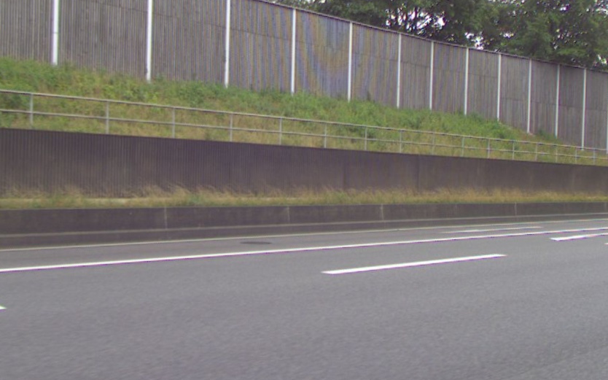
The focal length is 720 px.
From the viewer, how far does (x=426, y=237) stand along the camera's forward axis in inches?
861

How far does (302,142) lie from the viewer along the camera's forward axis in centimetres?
2780

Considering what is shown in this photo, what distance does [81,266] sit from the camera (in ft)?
42.1

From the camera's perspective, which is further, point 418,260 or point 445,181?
point 445,181

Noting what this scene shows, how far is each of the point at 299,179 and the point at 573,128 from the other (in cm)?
2984

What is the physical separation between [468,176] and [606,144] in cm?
2255

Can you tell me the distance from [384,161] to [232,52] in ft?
25.8

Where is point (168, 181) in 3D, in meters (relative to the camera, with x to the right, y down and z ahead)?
(-4.18, -0.25, 21.93)

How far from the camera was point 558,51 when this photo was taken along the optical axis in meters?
48.5

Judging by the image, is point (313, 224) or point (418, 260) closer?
point (418, 260)

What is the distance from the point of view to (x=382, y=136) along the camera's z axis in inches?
1270

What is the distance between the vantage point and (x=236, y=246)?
58.9ft

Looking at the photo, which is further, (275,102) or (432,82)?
(432,82)

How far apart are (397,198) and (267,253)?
13.5 metres

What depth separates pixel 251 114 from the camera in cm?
2786

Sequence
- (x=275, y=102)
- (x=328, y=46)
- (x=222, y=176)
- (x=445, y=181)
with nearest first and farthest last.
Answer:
(x=222, y=176) → (x=275, y=102) → (x=445, y=181) → (x=328, y=46)

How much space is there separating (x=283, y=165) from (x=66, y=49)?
8.76 m

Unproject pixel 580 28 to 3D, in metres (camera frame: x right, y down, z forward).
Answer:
(17.59, -10.04, 48.55)

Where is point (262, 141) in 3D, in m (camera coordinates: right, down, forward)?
(-1.54, -1.67, 25.82)

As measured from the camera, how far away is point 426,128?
117ft

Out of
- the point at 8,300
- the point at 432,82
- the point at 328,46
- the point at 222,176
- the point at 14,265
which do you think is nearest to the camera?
the point at 8,300

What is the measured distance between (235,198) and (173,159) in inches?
91.9

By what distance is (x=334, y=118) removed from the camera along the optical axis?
104 feet
